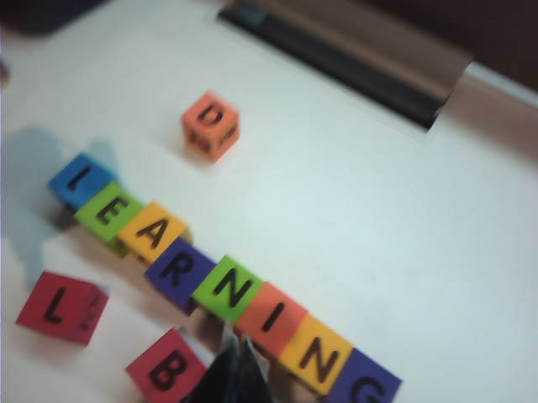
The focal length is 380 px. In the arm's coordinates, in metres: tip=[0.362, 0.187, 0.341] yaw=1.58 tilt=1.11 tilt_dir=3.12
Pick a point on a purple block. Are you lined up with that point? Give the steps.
Purple block: at (181, 268)
Spot straight below the gripper: below the image
Gap right in the image ≈ -0.067 m
Gap up in the image ≈ 0.121 m
Image right, in the arm's axes = (cos(yaw), sin(yaw)) = (cos(1.58), sin(1.58)) = (-0.009, 1.000)
Image up, in the arm's axes = (-sin(yaw), cos(yaw)) = (-1.000, -0.009)
Move = gap right × image right + gap up × image up = -0.067 × (-0.009, 1.000) + 0.121 × (-1.000, -0.009) = (-0.120, -0.068) m
Target = tip + move = (0.362, 0.187) + (-0.120, -0.068) = (0.242, 0.119) m
Length of the move = √((-0.120)² + (-0.068)²) = 0.138 m
Lined up (within 0.02 m)? 0.138 ≥ 0.02, so no
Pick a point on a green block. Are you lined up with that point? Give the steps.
Green block: at (229, 289)
Spot straight below the gripper: below the image
Gap right in the image ≈ -0.020 m
Gap up in the image ≈ 0.102 m
Image right, in the arm's axes = (cos(yaw), sin(yaw)) = (cos(1.58), sin(1.58)) = (-0.009, 1.000)
Image up, in the arm's axes = (-sin(yaw), cos(yaw)) = (-1.000, -0.009)
Move = gap right × image right + gap up × image up = -0.020 × (-0.009, 1.000) + 0.102 × (-1.000, -0.009) = (-0.102, -0.021) m
Target = tip + move = (0.362, 0.187) + (-0.102, -0.021) = (0.260, 0.166) m
Length of the move = √((-0.102)² + (-0.021)²) = 0.104 m
Lined up (within 0.02 m)? 0.104 ≥ 0.02, so no
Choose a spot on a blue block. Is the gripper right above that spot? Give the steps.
Blue block: at (82, 178)
Spot straight below the gripper: below the image
Gap right in the image ≈ -0.185 m
Gap up in the image ≈ 0.214 m
Image right, in the arm's axes = (cos(yaw), sin(yaw)) = (cos(1.58), sin(1.58)) = (-0.009, 1.000)
Image up, in the arm's axes = (-sin(yaw), cos(yaw)) = (-1.000, -0.009)
Move = gap right × image right + gap up × image up = -0.185 × (-0.009, 1.000) + 0.214 × (-1.000, -0.009) = (-0.212, -0.187) m
Target = tip + move = (0.362, 0.187) + (-0.212, -0.187) = (0.150, 0.000) m
Length of the move = √((-0.212)² + (-0.187)²) = 0.283 m
Lined up (within 0.02 m)? 0.283 ≥ 0.02, so no
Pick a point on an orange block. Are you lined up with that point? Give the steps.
Orange block: at (210, 122)
Spot straight below the gripper: below the image
Gap right in the image ≈ -0.059 m
Gap up in the image ≈ 0.299 m
Image right, in the arm's axes = (cos(yaw), sin(yaw)) = (cos(1.58), sin(1.58)) = (-0.009, 1.000)
Image up, in the arm's axes = (-sin(yaw), cos(yaw)) = (-1.000, -0.009)
Move = gap right × image right + gap up × image up = -0.059 × (-0.009, 1.000) + 0.299 × (-1.000, -0.009) = (-0.298, -0.062) m
Target = tip + move = (0.362, 0.187) + (-0.298, -0.062) = (0.064, 0.125) m
Length of the move = √((-0.298)² + (-0.062)²) = 0.304 m
Lined up (within 0.02 m)? 0.304 ≥ 0.02, so no
